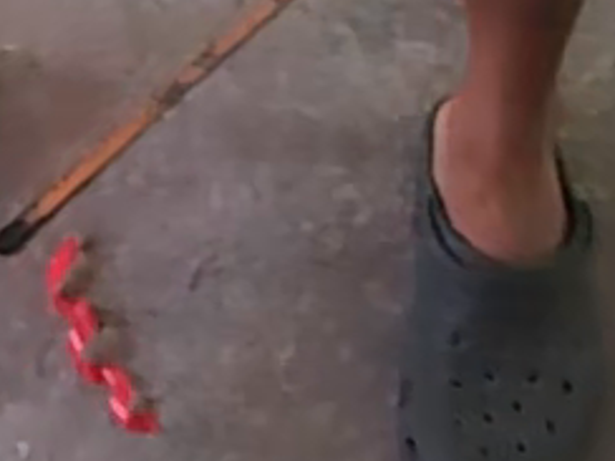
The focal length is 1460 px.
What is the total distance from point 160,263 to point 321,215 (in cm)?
11.0

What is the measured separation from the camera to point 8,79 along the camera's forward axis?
3.243 feet

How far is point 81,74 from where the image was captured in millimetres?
990

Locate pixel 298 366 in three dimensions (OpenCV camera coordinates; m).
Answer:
(-0.006, 0.084, 0.917)

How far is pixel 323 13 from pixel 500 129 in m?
0.263

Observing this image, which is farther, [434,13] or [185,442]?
[434,13]

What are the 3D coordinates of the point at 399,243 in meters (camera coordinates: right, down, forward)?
(0.057, 0.008, 0.925)

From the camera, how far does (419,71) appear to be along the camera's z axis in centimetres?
104.7

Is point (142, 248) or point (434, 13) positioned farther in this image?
point (434, 13)

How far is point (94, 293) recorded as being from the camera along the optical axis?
924 mm

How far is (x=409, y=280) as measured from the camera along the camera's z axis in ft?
2.983

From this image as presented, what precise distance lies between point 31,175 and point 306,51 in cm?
21.4

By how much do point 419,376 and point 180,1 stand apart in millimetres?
331

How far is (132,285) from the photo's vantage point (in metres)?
0.928

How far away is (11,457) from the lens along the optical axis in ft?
2.879

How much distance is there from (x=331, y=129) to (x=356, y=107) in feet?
0.087

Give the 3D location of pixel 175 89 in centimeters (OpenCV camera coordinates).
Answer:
(-9.0, -9.7, 99.4)

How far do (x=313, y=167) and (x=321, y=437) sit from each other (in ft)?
0.621

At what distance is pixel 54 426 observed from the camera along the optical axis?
2.911 ft

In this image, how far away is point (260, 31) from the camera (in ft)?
3.333

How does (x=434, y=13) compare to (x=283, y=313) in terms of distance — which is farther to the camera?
(x=434, y=13)
